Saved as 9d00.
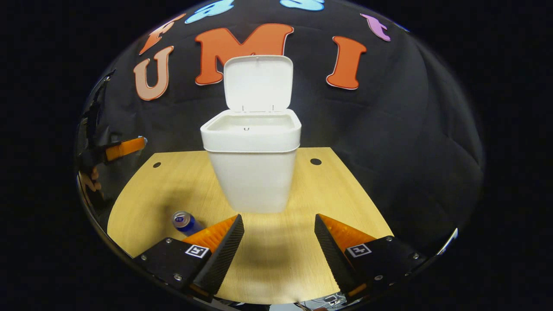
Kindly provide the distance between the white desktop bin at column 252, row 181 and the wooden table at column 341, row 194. The distance separating the white desktop bin at column 252, row 181 and the wooden table at column 341, row 194 is roughly 33.0cm.
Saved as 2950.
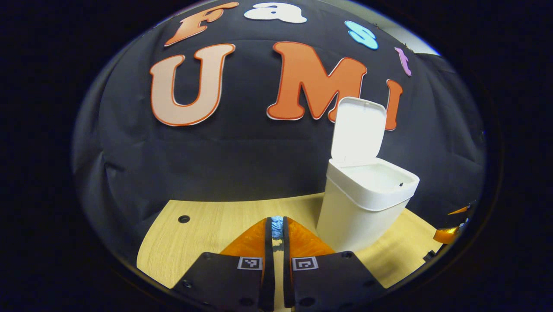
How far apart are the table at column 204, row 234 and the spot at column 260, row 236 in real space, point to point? distance from the table at column 204, row 234 to the spot at column 260, row 236 is roughly 45.9cm
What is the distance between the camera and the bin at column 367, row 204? The camera is separated from the bin at column 367, row 204 by 18.6cm.
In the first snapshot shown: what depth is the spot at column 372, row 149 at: The distance between the lens and the spot at column 372, row 149 is 59.6cm.
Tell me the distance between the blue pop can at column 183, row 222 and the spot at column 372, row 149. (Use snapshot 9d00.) The actual distance between the blue pop can at column 183, row 222 and the spot at column 372, row 149 is close to 80.7cm.
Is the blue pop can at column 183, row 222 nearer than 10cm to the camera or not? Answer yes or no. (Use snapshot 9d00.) no
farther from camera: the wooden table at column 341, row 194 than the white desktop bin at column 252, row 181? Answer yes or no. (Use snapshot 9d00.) yes
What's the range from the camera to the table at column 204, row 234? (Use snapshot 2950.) As far as I can tell, the table at column 204, row 234 is 39.1cm from the camera.
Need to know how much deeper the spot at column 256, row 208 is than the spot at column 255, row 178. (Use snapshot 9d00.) The depth gap between the spot at column 255, row 178 and the farther spot at column 256, row 208 is 7.5cm.
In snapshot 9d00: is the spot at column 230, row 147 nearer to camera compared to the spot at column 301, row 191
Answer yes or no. yes
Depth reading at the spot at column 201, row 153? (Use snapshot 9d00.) Relative to the camera, the spot at column 201, row 153 sits at a depth of 64.6cm.
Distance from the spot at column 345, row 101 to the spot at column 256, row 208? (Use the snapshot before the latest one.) The 3D distance between the spot at column 256, row 208 and the spot at column 345, row 101 comes to 58.1cm.
